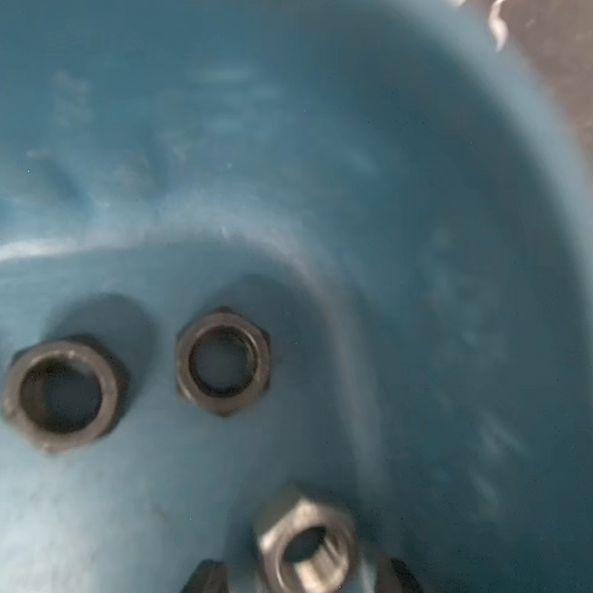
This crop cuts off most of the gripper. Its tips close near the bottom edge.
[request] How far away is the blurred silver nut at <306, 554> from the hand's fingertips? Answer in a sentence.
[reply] The blurred silver nut at <306, 554> sits 0.5 inches from the gripper's fingertips.
